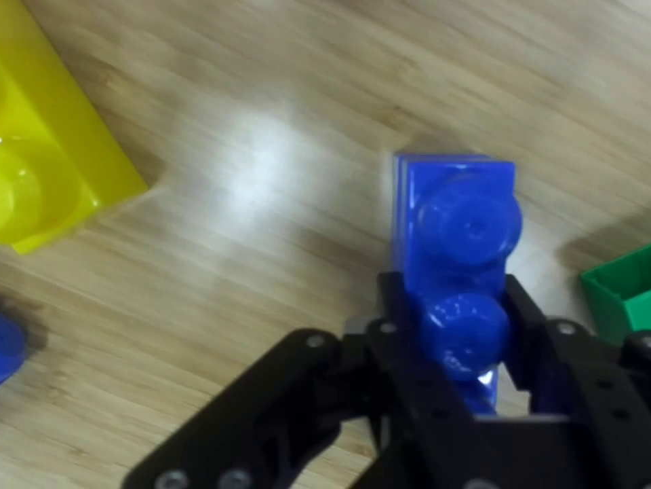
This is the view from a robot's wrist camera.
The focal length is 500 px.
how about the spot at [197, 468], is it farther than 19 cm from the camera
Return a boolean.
False
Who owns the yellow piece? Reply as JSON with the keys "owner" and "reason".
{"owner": null, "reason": "The photo does not show who owns it, so I can't tell."}
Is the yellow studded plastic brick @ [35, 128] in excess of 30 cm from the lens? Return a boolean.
False
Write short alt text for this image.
A black gripper holds a blue toy brick above a wood-grain surface, with other colourful plastic pieces around it.
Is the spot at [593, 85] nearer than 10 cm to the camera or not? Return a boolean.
False
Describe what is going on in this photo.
A black gripper is closed around a blue studded plastic brick on a light wood-grain surface. A yellow studded brick is partly in view at the upper left, with part of a blue object below it at the left edge. Part of a green plastic piece shows at the right edge.
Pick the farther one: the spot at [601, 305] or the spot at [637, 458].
spot at [601, 305]
